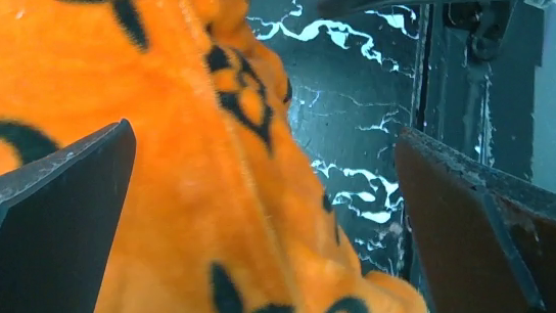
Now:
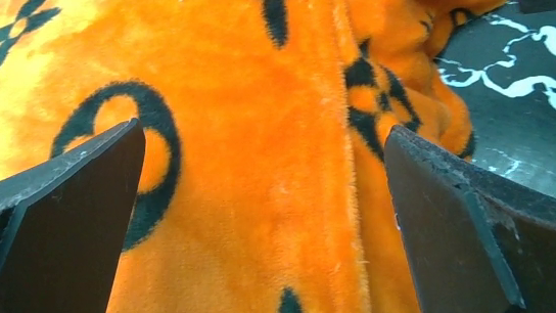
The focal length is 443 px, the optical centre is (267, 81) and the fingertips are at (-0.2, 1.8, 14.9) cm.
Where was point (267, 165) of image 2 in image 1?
[168, 165]
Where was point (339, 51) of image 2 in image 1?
[196, 43]
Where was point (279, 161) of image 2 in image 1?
[178, 158]
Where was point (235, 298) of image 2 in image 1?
[172, 288]
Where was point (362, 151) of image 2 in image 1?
[239, 128]
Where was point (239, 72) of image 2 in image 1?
[114, 84]
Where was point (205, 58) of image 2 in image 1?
[74, 78]
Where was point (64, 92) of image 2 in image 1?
out of view
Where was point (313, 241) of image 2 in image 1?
[225, 216]
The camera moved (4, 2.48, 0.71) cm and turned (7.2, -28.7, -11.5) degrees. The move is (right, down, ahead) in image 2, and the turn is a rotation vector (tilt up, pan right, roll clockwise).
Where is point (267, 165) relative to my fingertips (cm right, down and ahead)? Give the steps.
Same point in image 1: (168, 165)
Lens distortion: small
Without the rotation = (168, 165) rotated by (-7.2, 28.7, 11.5) degrees = (372, 226)
Shift in x = 372 - 267 = 105 px
Pixels from centre = 372 - 267 = 105 px
Depth = (focal length * move right - pixels from centre * move ahead) / shift = (443 * 4 - 105 * 0.71) / 105 = (1772 - 74.55) / 105 = 1697.45 / 105 = 16.2 cm
Right of the camera = (x - centre x) * depth / focal length = (267 - 267) * 16.2 / 443 = 0.0 cm
Down from the camera = (y - centre y) * depth / focal length = (165 - 81) * 16.2 / 443 = 3.1 cm
Offset = (right, down, depth) - fingertips = (0.0, 3.1, 16.2) - (-0.2, 1.8, 14.9) = (0.2, 1.3, 1.3) cm
Between the fingers? maybe
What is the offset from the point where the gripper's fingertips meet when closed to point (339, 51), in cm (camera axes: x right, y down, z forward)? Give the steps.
Same point in image 1: (196, 43)
Lens distortion: small
Without the rotation = (196, 43) rotated by (-7.2, 28.7, 11.5) degrees = (427, 109)
Shift in x = 427 - 339 = 88 px
Pixels from centre = 427 - 267 = 160 px
Depth = (focal length * move right - pixels from centre * move ahead) / shift = (443 * 4 - 160 * 0.71) / 88 = (1772 - 113.6) / 88 = 1658.4 / 88 = 18.8 cm
Right of the camera = (x - centre x) * depth / focal length = (339 - 267) * 18.8 / 443 = 3.1 cm
Down from the camera = (y - centre y) * depth / focal length = (51 - 81) * 18.8 / 443 = -1.3 cm
Offset = (right, down, depth) - fingertips = (3.1, -1.3, 18.8) - (-0.2, 1.8, 14.9) = (3.3, -3.1, 3.9) cm
Between the fingers? no
